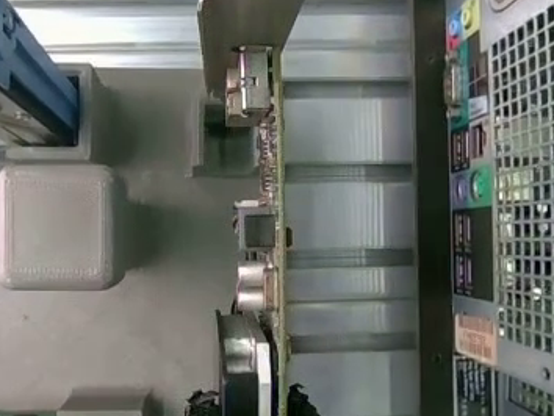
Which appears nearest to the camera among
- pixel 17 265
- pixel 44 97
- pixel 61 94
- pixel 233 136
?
pixel 17 265

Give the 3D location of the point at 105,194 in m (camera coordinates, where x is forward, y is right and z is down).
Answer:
(0.137, -0.039, -0.003)

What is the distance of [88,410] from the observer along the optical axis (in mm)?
247

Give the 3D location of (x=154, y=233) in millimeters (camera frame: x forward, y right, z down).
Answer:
(275, -56, 12)

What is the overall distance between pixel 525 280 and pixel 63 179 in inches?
6.31

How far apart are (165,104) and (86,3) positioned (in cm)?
6.1

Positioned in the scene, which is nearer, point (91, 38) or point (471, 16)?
point (471, 16)

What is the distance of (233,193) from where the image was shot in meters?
0.281

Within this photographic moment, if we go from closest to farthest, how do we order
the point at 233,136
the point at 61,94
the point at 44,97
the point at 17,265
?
the point at 17,265 → the point at 44,97 → the point at 61,94 → the point at 233,136

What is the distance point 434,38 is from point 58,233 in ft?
0.671

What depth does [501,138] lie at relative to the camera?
0.770 ft

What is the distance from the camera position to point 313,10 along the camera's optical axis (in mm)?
296

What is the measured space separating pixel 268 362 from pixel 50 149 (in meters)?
0.140

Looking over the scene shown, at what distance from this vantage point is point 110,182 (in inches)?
5.43

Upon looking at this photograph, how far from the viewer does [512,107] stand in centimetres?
22.8

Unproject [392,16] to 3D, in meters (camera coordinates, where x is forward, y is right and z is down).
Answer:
(0.299, 0.053, -0.090)

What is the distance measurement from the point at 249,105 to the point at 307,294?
15.2 centimetres

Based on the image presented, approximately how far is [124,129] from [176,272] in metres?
0.069

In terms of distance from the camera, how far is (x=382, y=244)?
29.3 cm

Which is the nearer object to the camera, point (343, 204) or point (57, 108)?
point (57, 108)

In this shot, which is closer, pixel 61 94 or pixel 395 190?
pixel 61 94

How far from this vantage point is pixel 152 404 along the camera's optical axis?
271 mm

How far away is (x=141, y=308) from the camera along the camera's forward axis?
27.3 centimetres
